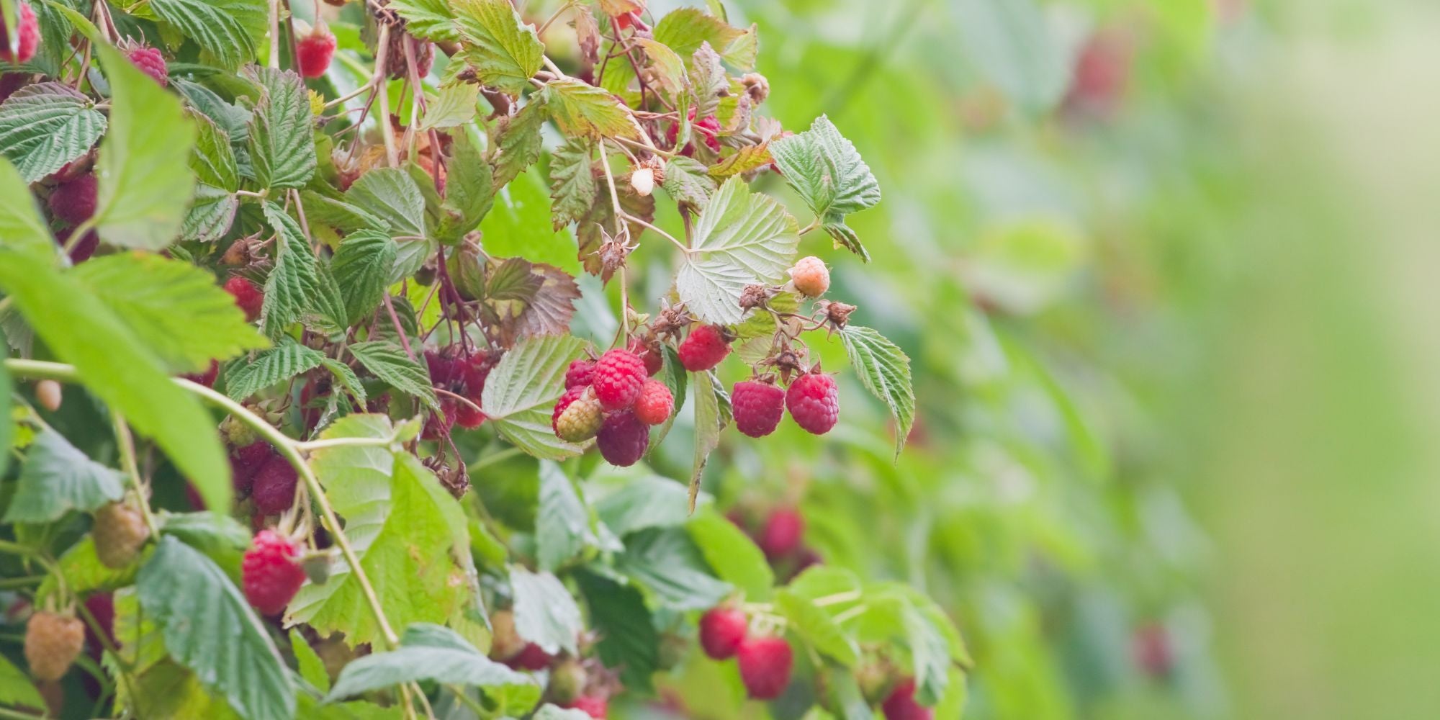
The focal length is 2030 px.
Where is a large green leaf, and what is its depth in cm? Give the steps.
Location: (141, 160)
Edge pixels: (128, 59), (147, 248)
Apparent size = sqrt((147 - 128)^2 + (248 - 59)^2) = 190 px
Actual size ≈ 4.3 cm
Depth = focal length * actual size / apparent size = 2030 * 4.3 / 190 = 45.9 cm
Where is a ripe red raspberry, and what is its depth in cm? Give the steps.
Location: (271, 572)
Edge pixels: (269, 613), (272, 530)
Apparent size = sqrt((272 - 269)^2 + (613 - 530)^2) = 83 px
Actual size ≈ 2.2 cm
Depth = focal length * actual size / apparent size = 2030 * 2.2 / 83 = 53.8 cm
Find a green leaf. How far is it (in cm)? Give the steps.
Location: (426, 664)
Edge pixels: (340, 671), (528, 675)
Apparent size = sqrt((528 - 340)^2 + (675 - 671)^2) = 188 px
Actual size ≈ 4.9 cm
Depth = focal length * actual size / apparent size = 2030 * 4.9 / 188 = 52.9 cm
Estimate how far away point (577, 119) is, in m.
0.542
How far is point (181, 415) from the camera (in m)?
0.429
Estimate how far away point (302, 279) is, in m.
0.541
